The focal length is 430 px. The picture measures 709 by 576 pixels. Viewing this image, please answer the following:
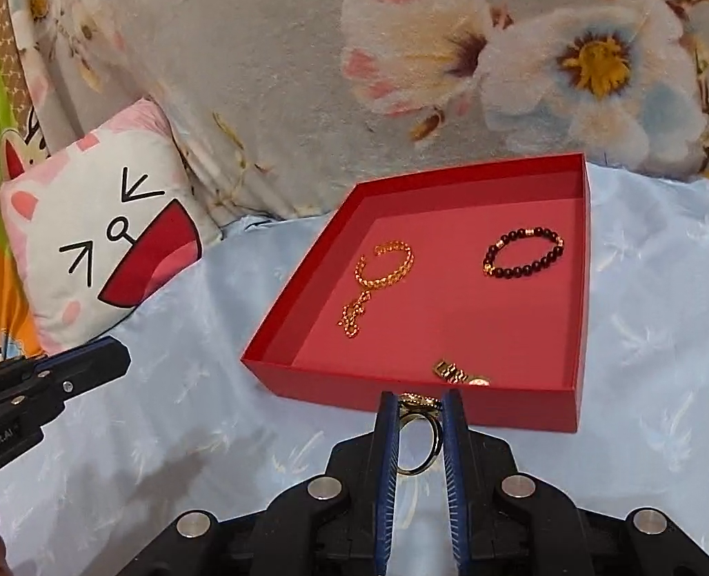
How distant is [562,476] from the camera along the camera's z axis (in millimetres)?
199

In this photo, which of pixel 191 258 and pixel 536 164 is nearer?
pixel 536 164

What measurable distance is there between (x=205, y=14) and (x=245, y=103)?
0.137 metres

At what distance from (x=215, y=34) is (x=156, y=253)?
1.057ft

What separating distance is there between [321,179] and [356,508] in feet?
1.766

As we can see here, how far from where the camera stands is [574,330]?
10.37 inches

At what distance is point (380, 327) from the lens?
0.354 meters

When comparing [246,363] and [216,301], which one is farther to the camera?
[216,301]

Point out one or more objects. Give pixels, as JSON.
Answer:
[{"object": "gold ring", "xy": [420, 444]}]

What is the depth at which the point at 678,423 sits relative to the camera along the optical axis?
18.7cm

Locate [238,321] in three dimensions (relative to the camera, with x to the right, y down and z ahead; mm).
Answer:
(-126, 36, 452)

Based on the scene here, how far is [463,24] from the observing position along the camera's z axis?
1.100 feet

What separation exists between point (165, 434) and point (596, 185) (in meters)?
0.472

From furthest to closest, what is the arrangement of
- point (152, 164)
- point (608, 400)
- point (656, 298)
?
point (152, 164), point (656, 298), point (608, 400)

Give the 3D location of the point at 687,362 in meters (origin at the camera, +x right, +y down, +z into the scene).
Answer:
(0.209, 0.047, 0.208)

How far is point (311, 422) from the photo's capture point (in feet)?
1.007

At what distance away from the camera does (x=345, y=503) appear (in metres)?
0.070

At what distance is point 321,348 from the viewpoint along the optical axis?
0.367 metres
